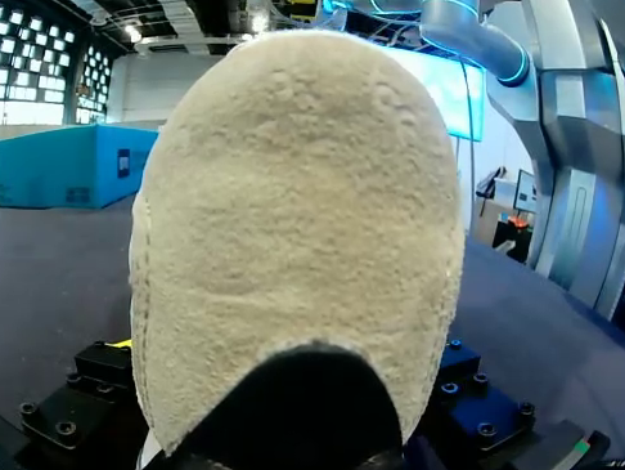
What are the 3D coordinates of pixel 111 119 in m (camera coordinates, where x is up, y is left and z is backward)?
(2.838, 4.806, -4.826)

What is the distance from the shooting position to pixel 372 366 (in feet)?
0.145

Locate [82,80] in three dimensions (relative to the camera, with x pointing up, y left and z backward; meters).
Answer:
(3.430, 4.913, -3.613)

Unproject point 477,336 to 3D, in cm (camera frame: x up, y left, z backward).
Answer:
(-7.4, -12.3, -16.3)

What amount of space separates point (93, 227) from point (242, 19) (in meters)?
6.235

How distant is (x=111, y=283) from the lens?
164mm

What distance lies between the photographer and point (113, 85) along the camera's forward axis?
4594 millimetres

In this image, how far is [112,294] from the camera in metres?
0.153

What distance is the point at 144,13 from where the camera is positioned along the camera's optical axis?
10.414 ft

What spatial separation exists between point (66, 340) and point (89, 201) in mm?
335

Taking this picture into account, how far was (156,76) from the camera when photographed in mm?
4934

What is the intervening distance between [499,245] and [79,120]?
7662 millimetres

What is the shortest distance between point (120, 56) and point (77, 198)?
24.172ft

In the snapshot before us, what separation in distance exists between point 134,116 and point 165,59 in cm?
161.7

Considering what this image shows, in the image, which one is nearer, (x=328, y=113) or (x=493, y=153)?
(x=328, y=113)

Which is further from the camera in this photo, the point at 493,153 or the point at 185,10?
the point at 185,10

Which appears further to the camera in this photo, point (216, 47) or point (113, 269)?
point (216, 47)

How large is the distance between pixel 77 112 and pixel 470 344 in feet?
23.239

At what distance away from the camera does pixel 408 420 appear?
48mm

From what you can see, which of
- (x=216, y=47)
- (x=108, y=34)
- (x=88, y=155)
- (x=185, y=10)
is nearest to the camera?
(x=88, y=155)

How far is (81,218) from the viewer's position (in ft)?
0.937

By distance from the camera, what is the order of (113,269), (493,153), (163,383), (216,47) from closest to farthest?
1. (163,383)
2. (113,269)
3. (493,153)
4. (216,47)

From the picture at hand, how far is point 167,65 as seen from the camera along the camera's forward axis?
4.950 meters
